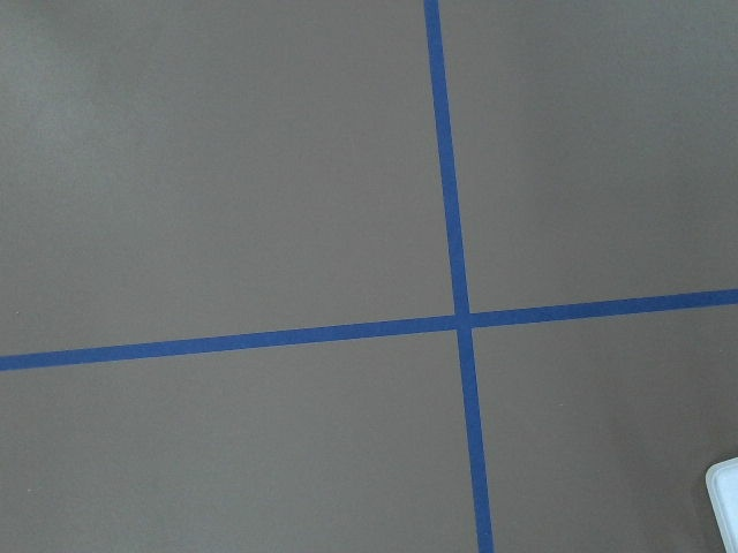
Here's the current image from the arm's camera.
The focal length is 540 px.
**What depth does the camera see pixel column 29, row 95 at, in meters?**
0.386m

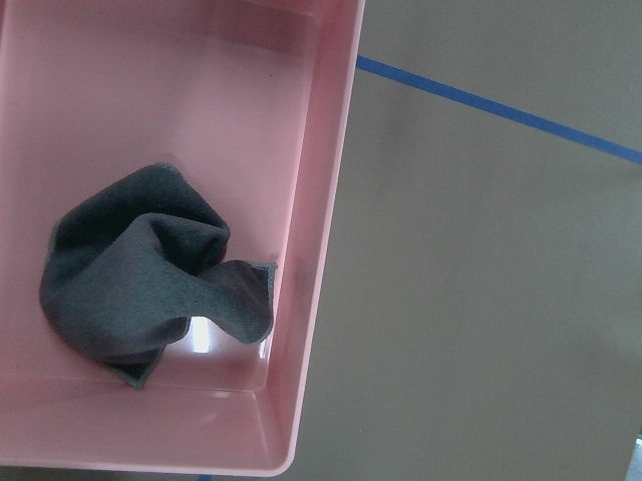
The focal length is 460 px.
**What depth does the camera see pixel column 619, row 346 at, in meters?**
0.442m

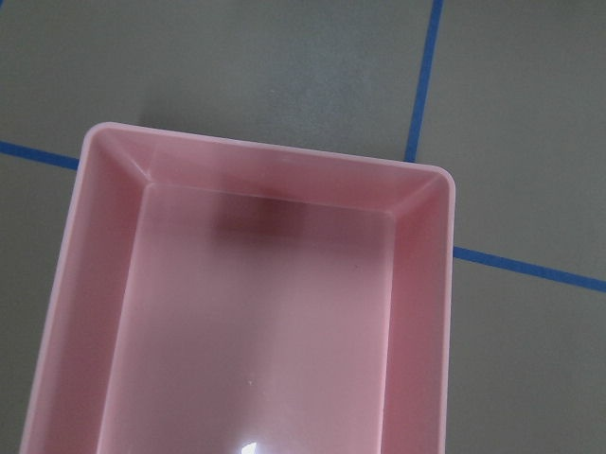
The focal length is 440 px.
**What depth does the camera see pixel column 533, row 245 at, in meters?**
0.398m

